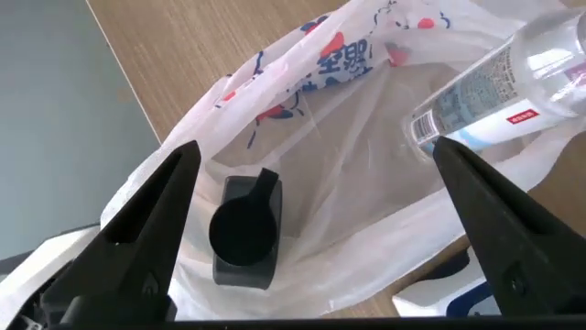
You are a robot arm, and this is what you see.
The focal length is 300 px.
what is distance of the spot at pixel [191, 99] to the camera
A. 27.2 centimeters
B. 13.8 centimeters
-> A.
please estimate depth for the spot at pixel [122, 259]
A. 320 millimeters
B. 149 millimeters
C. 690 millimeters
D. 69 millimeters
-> D.
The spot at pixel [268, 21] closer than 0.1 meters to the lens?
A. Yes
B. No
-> B.
